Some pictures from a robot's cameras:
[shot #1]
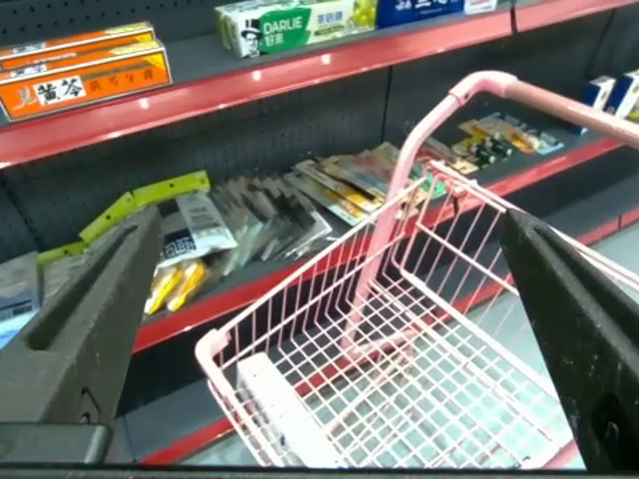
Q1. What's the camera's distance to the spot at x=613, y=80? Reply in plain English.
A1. Depth: 47.9 inches.

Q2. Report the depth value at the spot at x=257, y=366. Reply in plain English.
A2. It's about 23.1 inches away.

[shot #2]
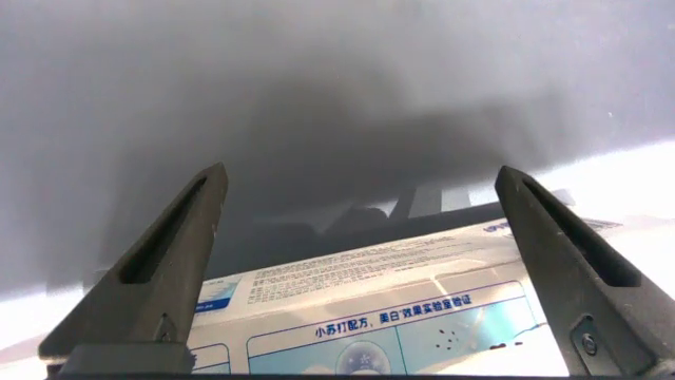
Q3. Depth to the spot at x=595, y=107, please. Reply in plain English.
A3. Approximately 6.9 inches.

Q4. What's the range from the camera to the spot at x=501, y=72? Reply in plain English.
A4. Estimated at 6.8 inches.

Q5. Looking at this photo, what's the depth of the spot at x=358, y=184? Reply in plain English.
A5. The camera is 6.4 inches from the spot at x=358, y=184.

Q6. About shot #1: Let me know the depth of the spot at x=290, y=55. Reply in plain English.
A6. Roughly 24.4 inches.

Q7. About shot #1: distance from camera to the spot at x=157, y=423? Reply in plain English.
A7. Approximately 42.2 inches.

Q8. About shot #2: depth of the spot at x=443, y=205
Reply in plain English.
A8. Roughly 6.5 inches.

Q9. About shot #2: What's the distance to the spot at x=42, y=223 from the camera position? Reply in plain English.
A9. Roughly 5.8 inches.

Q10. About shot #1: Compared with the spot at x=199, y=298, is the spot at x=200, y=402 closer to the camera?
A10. Nope.

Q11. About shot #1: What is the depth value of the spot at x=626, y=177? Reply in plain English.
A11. 69.2 inches or so.

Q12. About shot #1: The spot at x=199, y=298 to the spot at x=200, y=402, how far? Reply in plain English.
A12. Around 16.3 inches.

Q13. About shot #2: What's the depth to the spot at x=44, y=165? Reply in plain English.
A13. I'd say 6.0 inches.

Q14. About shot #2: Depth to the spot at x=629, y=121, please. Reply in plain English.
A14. Depth: 6.9 inches.

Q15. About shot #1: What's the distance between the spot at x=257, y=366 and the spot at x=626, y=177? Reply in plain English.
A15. Close to 69.5 inches.

